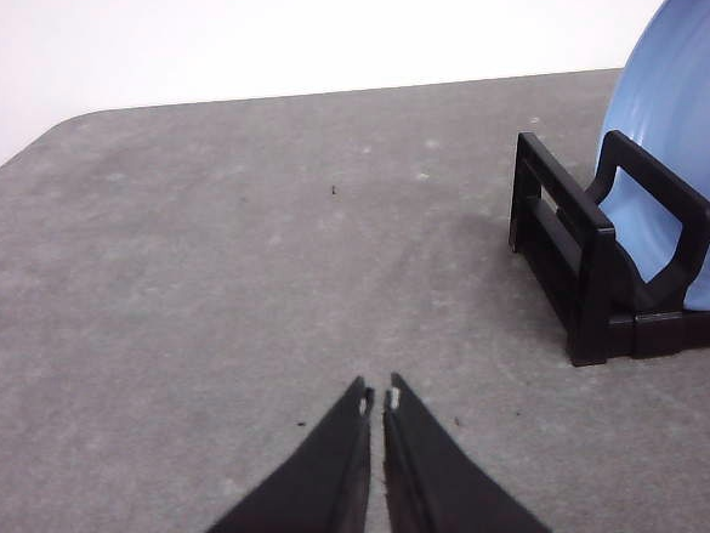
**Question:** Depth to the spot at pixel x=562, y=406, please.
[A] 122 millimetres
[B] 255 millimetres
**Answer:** [B] 255 millimetres

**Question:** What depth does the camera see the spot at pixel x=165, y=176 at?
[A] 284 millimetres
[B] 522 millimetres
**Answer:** [B] 522 millimetres

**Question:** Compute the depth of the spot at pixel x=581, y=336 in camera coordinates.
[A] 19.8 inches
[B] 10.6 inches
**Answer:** [B] 10.6 inches

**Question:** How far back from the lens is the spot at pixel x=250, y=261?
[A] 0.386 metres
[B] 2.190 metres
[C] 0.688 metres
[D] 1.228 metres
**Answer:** [A] 0.386 metres

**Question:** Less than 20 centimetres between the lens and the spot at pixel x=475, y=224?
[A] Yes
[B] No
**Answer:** [B] No

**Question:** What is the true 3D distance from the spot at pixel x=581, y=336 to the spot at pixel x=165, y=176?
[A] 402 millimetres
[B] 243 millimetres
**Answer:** [A] 402 millimetres

